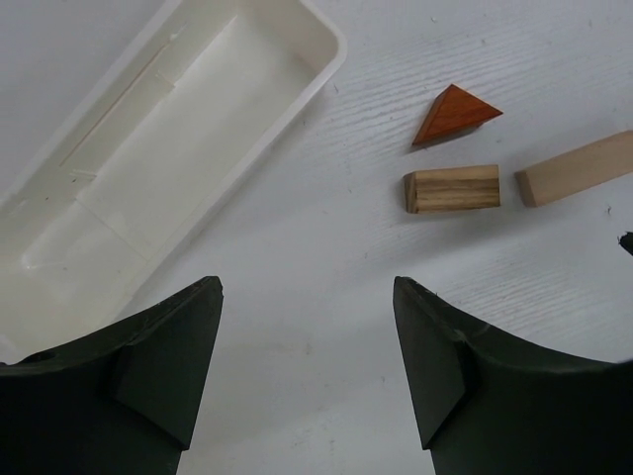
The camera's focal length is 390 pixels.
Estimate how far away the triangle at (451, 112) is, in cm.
26.6
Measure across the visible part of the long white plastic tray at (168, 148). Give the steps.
Physical span ≈ 9.5 cm
Opposite edges: (75, 110), (200, 220)
Apparent span = √((200 − 75)² + (220 − 110)²) = 167 px
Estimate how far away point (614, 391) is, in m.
0.04
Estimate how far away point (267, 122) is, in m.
0.28
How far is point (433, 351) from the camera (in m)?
0.10
